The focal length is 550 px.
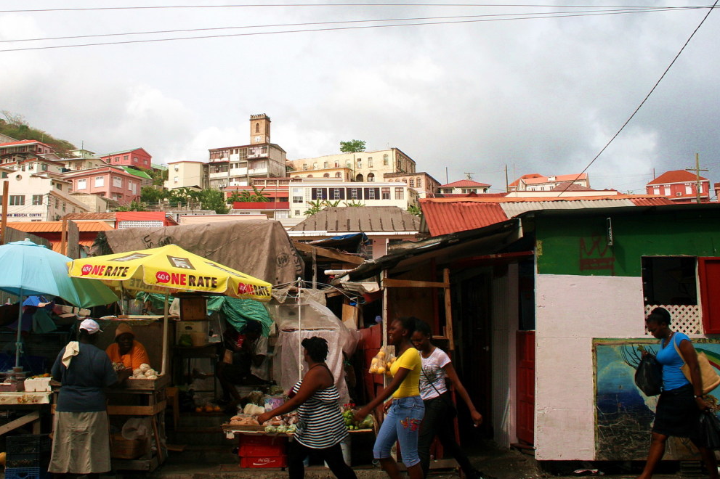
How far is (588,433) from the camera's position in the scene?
682 cm

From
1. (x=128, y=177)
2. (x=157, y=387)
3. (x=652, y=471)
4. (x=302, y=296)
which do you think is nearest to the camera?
(x=652, y=471)

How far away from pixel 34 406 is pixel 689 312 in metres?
8.24

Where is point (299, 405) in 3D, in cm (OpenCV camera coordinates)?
(-54, 149, 493)

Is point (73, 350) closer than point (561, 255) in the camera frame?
Yes

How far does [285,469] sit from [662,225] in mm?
5757

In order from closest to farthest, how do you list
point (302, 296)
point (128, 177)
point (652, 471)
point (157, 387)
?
point (652, 471) → point (157, 387) → point (302, 296) → point (128, 177)

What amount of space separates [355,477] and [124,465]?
3.17 m

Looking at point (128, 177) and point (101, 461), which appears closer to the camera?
point (101, 461)

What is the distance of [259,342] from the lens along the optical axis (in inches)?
364

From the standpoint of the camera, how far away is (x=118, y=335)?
7108 mm

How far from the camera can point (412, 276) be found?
326 inches

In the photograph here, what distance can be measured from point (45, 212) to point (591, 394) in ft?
182

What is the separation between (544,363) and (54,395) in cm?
596

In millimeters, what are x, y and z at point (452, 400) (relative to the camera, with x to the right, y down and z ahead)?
(1056, 1850, 6300)

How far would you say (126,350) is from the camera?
23.4 feet

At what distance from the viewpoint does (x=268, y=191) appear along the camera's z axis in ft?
258

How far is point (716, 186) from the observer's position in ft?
160

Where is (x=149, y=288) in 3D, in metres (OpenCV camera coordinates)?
(-2.82, 0.66, 7.36)

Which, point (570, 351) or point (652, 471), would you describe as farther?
point (570, 351)

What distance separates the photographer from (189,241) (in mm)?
10545

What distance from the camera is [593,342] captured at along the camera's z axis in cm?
692

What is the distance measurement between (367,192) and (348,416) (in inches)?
2144
